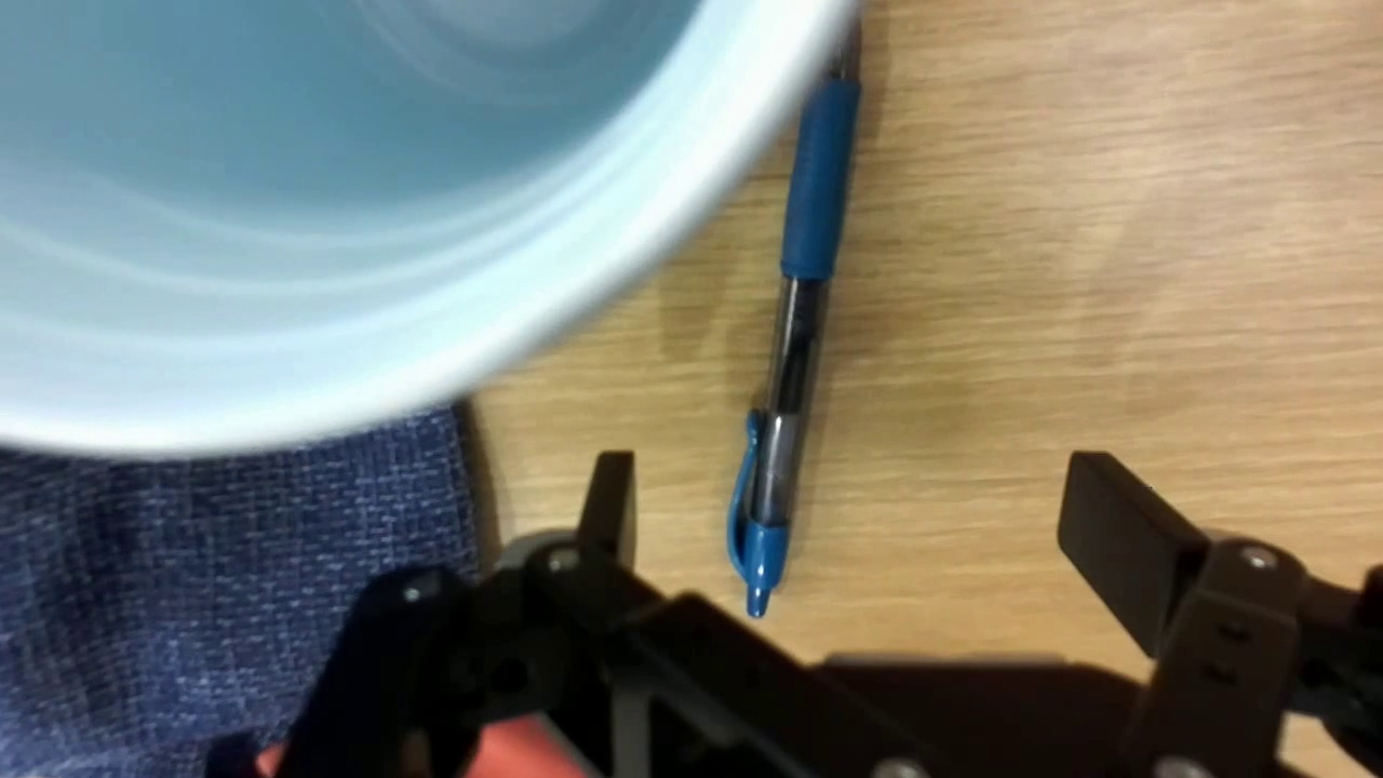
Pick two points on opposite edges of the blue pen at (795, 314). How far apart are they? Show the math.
Real size ~ 12.5 cm
Edge pixels: (746, 601), (841, 47)
Size in the image = sqrt((841 - 746)**2 + (601 - 47)**2) = 562 px
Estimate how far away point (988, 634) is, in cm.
20.8
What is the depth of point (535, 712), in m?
0.117
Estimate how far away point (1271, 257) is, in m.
0.168
